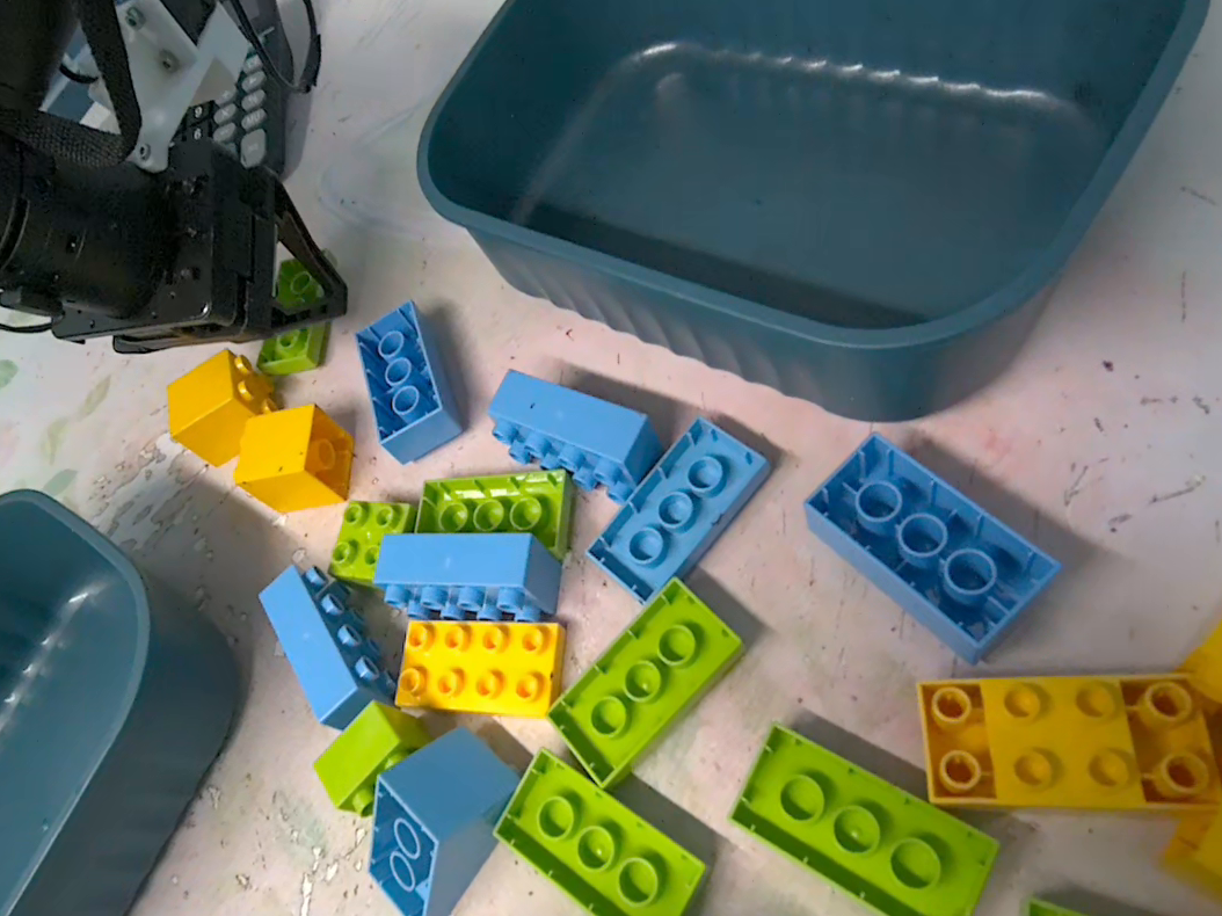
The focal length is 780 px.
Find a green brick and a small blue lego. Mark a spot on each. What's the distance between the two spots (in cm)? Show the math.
Green brick: at (602, 853), depth ≈ 25.1 cm
Small blue lego: at (562, 428), depth ≈ 29.1 cm
Gap across the image ≈ 13.2 cm
Depth gap = 29.1 - 25.1 = 4.0 cm
Total distance = √(gap across the image² + depth gap²) = √(13.2² + 4.0²) = 13.8 cm
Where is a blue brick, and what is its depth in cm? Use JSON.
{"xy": [895, 520], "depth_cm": 24.2}
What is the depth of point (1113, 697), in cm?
20.2
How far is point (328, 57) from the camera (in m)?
0.512
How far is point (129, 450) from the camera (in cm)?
44.2
